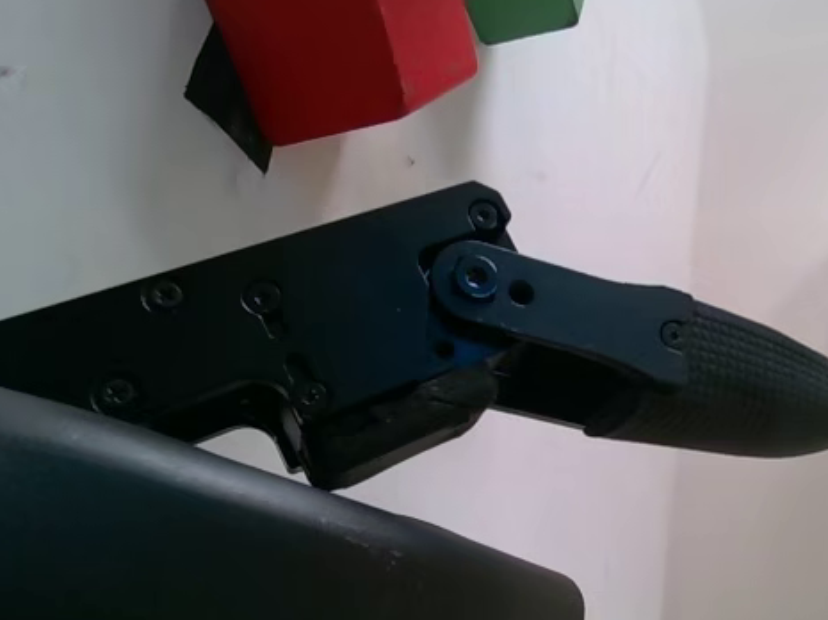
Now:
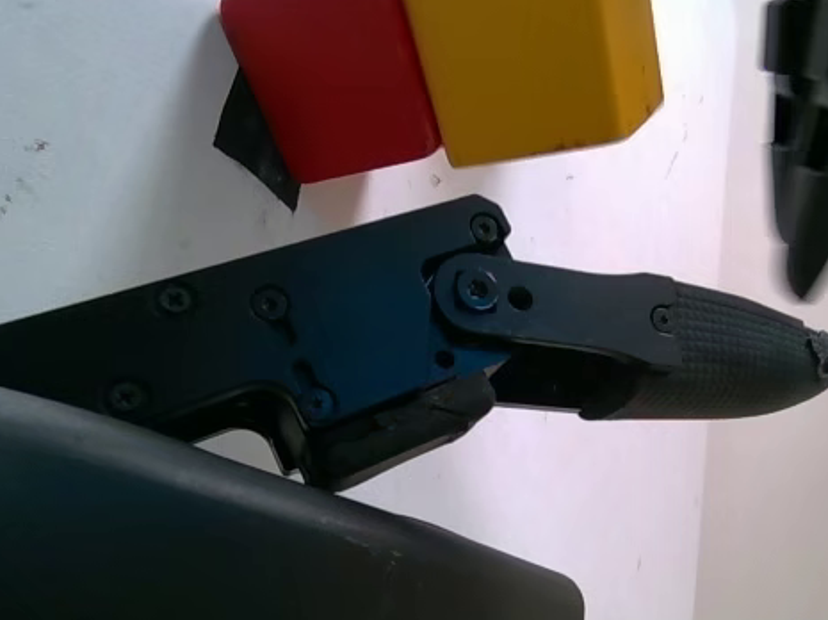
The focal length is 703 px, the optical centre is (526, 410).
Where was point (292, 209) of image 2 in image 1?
[263, 171]
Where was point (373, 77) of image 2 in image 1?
[348, 36]
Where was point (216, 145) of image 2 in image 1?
[187, 96]
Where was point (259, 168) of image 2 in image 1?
[230, 125]
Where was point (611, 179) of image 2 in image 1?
[584, 186]
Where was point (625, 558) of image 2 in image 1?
[591, 564]
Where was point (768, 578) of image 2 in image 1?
[733, 593]
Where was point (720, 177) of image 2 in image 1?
[690, 199]
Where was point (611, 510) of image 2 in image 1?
[578, 514]
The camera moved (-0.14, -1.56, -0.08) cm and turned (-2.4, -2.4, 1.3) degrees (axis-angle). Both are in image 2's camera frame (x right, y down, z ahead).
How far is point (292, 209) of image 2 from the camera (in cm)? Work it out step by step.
Same point in image 1: (263, 171)
Lens distortion: small
With the camera's turn undone = (263, 171) rotated by (2.4, 2.4, -1.3) degrees = (287, 147)
Shift in y = 147 - 209 = -62 px
Pixels from centre = 147 - 410 = -263 px
Depth = (focal length * move down - pixels from centre * move ahead) / shift = (703 * (-1.56) - (-263) * (-0.08)) / (-62) = (-1096.68 - 21.04) / (-62) = -1117.72 / (-62) = 18.0 cm
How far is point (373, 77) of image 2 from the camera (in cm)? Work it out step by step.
Same point in image 1: (348, 36)
Lens distortion: small
With the camera's turn undone = (348, 36) rotated by (2.4, 2.4, -1.3) degrees = (366, 5)
Shift in y = 5 - 77 = -72 px
Pixels from centre = 5 - 410 = -405 px
Depth = (focal length * move down - pixels from centre * move ahead) / shift = (703 * (-1.56) - (-405) * (-0.08)) / (-72) = (-1096.68 - 32.4) / (-72) = -1129.08 / (-72) = 15.7 cm
